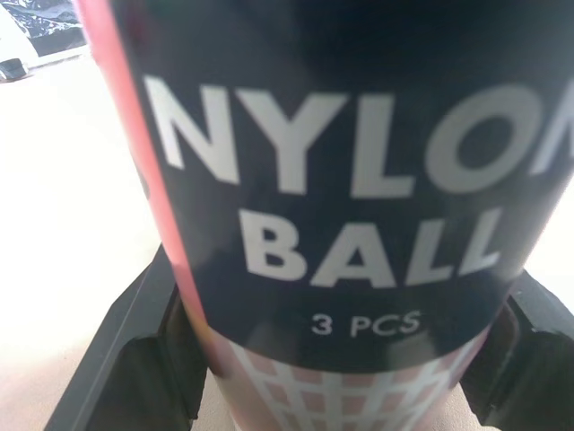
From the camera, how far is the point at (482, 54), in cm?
3.3 cm

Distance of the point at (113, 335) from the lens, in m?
0.056 m

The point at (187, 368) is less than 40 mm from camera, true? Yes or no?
no

